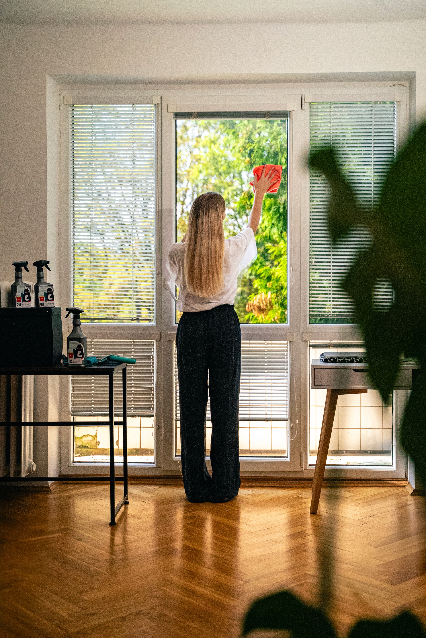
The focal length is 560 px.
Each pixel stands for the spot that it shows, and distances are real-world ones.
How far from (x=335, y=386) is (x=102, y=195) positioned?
3.39 meters

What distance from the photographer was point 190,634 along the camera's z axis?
5.78 ft

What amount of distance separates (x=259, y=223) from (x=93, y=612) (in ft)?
7.25

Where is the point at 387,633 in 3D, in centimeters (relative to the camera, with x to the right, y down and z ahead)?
(6, 11, 20)

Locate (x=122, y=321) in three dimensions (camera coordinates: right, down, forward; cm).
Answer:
(-56, 1, 346)

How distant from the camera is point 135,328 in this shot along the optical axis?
344 centimetres

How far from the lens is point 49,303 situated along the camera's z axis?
2.99 m

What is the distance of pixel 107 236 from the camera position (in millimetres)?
3436

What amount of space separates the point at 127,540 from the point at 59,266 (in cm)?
173

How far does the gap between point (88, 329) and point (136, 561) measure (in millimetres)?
1554

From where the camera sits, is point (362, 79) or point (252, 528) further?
point (362, 79)

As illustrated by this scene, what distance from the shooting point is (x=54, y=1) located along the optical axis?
116 inches

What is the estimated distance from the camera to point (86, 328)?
3.45 meters

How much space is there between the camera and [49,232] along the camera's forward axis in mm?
3287

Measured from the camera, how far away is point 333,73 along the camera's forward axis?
321 cm

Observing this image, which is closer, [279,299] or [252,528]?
[252,528]

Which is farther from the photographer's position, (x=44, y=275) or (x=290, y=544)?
(x=44, y=275)

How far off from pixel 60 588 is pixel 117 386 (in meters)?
1.49

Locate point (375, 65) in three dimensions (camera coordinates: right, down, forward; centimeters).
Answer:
(93, -145, 317)

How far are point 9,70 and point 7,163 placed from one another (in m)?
0.53

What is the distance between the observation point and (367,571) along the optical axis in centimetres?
30

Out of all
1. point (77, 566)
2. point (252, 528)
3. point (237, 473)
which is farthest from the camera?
point (237, 473)

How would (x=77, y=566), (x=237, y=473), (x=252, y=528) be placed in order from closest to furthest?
(x=77, y=566) < (x=252, y=528) < (x=237, y=473)
